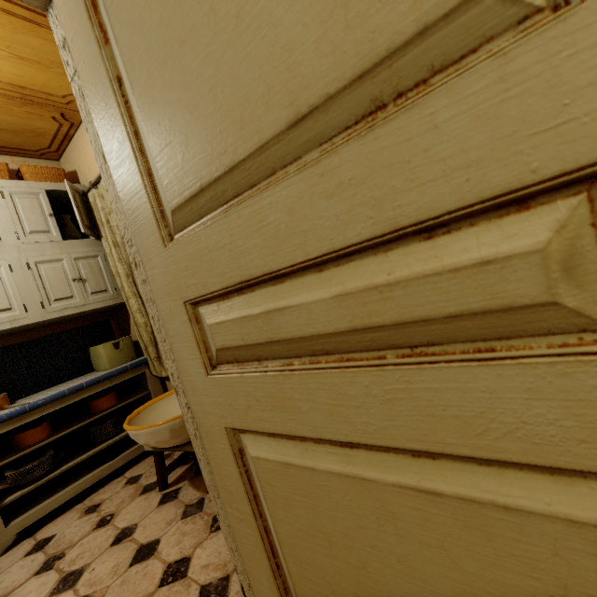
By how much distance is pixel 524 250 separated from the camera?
36cm

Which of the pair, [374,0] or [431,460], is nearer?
[374,0]

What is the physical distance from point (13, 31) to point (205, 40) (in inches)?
83.9

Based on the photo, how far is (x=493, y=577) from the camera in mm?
482

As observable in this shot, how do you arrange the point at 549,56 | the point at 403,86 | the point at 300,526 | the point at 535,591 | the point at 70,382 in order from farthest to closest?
1. the point at 70,382
2. the point at 300,526
3. the point at 535,591
4. the point at 403,86
5. the point at 549,56

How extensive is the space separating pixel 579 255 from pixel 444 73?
0.28m

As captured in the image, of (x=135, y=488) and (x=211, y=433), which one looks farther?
(x=135, y=488)

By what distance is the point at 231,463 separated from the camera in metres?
0.85

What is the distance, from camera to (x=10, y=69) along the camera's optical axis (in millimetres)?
1930

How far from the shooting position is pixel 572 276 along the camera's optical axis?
0.35 metres

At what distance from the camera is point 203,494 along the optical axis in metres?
1.83

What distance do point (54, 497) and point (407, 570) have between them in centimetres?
256

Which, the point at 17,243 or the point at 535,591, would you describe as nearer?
the point at 535,591

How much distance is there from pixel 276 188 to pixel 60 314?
2.65 meters

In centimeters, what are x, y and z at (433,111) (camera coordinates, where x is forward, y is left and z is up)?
(38, -17, 24)

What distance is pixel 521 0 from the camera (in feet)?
1.07

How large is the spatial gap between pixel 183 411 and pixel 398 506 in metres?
0.74

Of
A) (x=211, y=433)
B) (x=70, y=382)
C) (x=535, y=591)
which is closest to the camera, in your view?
(x=535, y=591)

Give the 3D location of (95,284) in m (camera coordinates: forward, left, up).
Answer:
(2.62, 1.78, 0.12)

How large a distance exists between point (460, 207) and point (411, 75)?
191 mm

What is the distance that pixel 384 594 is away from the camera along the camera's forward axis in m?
0.63

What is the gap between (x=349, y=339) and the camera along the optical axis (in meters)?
0.54

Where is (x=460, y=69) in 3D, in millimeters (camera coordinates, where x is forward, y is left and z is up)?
(371, -201, 284)
